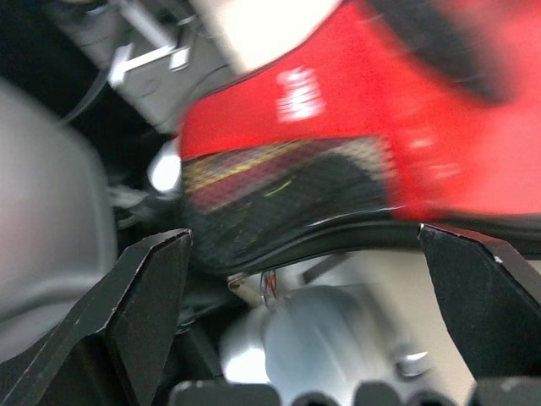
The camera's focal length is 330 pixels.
[request] Of pixel [150, 312] and the black edging at [339, 233], which one is farther from the camera?
[reply] the black edging at [339, 233]
[request] If I'm looking through this camera, how far away is pixel [177, 309]? A rough figure will do.
[reply] 9 centimetres
[request] Say the depth of pixel [491, 355]. A rough figure will do.
[reply] 7 centimetres
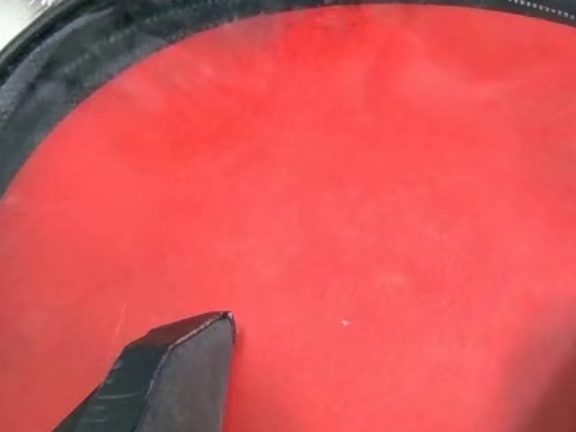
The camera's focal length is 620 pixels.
[request] Of the paddle at [338, 274] and pixel [90, 104], which one is farther from the camera?
[reply] pixel [90, 104]
[request] If I'm looking through this camera, how far away is pixel [201, 349]? A rough figure will do.
[reply] 9 centimetres
[request] Say the depth of pixel [233, 401]. A rough figure will do.
[reply] 10 centimetres
